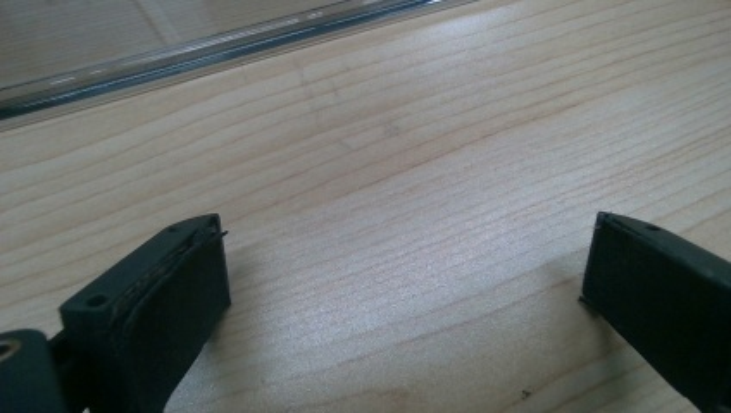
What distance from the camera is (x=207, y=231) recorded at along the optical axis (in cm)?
7.9

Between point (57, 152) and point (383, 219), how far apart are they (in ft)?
0.35

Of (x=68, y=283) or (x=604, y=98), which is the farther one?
(x=604, y=98)

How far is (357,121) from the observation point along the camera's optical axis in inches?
4.80

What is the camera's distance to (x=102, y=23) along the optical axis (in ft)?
0.48

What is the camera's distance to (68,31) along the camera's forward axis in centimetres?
14.3

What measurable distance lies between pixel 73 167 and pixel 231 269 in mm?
64

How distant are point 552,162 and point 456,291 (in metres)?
0.05

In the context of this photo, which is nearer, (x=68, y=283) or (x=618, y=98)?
(x=68, y=283)

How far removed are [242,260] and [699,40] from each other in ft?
0.58

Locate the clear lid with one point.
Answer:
(214, 47)

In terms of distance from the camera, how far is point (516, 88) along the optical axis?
0.13 m

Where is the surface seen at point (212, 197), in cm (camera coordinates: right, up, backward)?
(-4.4, 0.3, -11.0)

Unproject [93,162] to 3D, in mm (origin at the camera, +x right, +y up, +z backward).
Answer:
(-84, 14, -116)

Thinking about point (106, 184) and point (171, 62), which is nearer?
point (106, 184)

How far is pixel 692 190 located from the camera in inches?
4.28

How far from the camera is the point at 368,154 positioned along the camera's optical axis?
0.12m

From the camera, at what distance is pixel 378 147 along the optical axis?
117 mm
